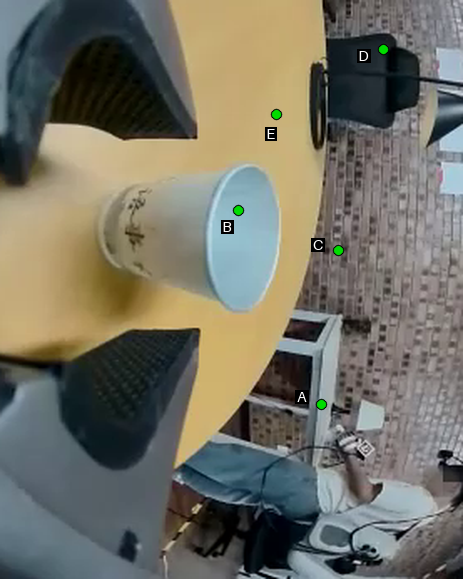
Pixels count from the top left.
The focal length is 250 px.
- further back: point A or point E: point A
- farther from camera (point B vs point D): point D
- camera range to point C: 59.4 in
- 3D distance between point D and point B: 55.3 in
